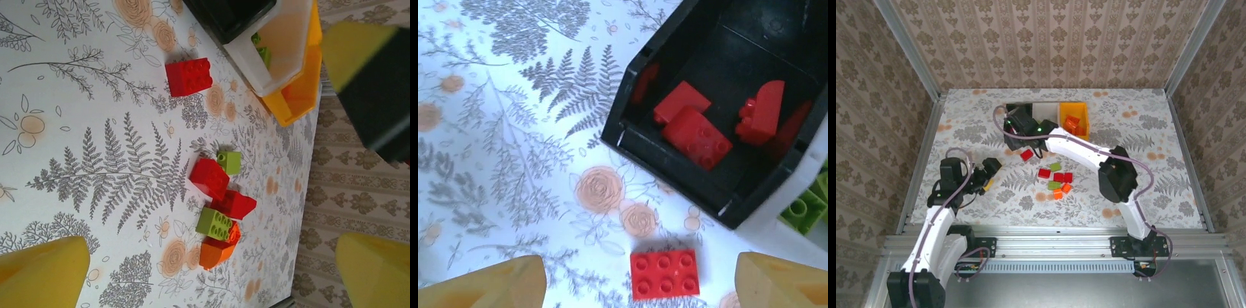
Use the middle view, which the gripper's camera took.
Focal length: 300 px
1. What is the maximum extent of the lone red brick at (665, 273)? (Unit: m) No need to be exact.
Around 0.05 m.
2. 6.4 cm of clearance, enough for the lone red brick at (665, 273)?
Yes.
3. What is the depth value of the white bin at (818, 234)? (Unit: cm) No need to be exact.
Around 23 cm.
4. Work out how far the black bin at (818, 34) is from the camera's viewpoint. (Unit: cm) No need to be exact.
Around 23 cm.
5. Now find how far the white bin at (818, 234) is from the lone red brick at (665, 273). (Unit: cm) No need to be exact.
Around 13 cm.
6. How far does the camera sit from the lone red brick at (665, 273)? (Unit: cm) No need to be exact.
Around 21 cm.
